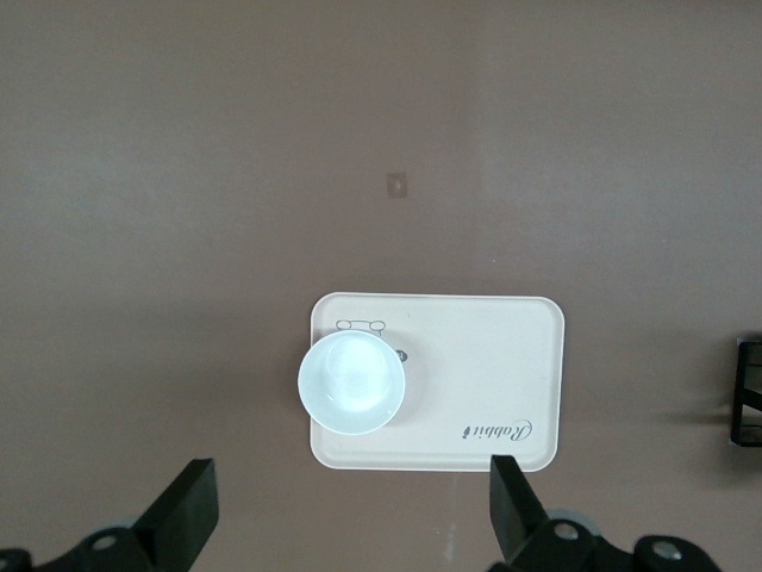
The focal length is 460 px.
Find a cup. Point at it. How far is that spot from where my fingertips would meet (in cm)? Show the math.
Where the fingertips would meet: at (355, 465), depth ≈ 16.4 cm
Cup: at (350, 372), depth ≈ 55.1 cm
Ahead = object depth - fingertip depth = 55.1 - 16.4 = 38.7 cm
Right of the fingertips ≈ -3.0 cm
Down from the fingertips ≈ 3.5 cm
Total distance = √(ahead² + right² + down²) = √(38.7² + (-3.0)² + 3.5²) = 39.0 cm
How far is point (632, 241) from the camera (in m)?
0.55
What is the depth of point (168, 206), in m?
0.55
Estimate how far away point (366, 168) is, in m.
0.55
